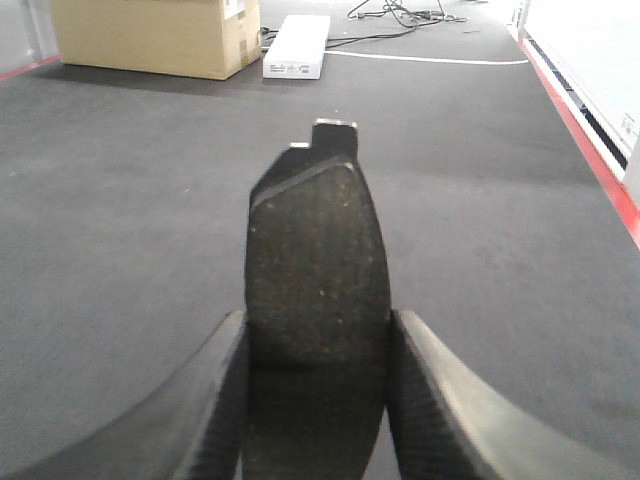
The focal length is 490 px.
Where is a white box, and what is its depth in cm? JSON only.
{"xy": [294, 55], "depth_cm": 119.8}
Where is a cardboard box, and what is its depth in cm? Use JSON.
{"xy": [207, 39], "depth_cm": 112.7}
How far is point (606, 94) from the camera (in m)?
0.916
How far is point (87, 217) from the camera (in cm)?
64.6
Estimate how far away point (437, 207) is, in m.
0.680
